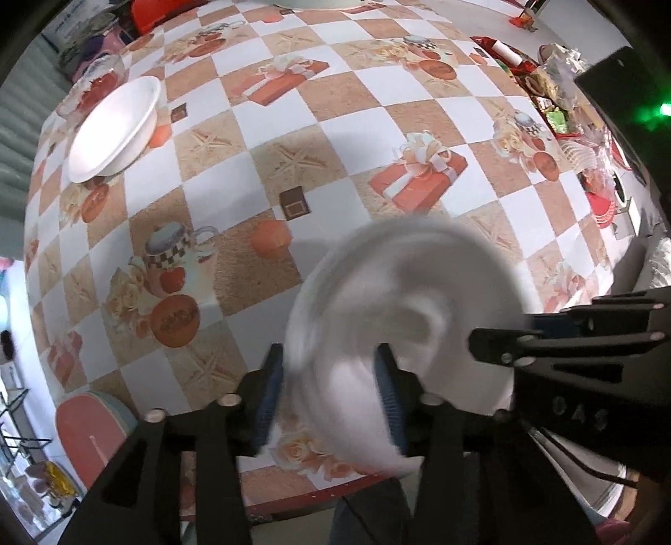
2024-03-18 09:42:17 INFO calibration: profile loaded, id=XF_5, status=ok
Give an estimate of the distance between the spot at column 403, row 319 and the worktop at column 336, row 138. Answer: Approximately 16.0 cm
What's the depth to the surface at column 169, row 276? Answer: Approximately 18.4 cm
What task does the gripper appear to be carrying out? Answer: The gripper appears to be picking up or putting down a white bowl at a table.
camera to the surface at column 149, row 217 distance pls Answer: Approximately 18.6 cm
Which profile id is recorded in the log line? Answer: The recorded profile id is XF_5.
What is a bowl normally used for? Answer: Holding or serving food
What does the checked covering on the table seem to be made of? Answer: It seems to be made of printed plastic or vinyl.
The spot at column 403, row 319 and the worktop at column 336, row 138: which one is nearer to the camera? Answer: The spot at column 403, row 319
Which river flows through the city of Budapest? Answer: The Danube
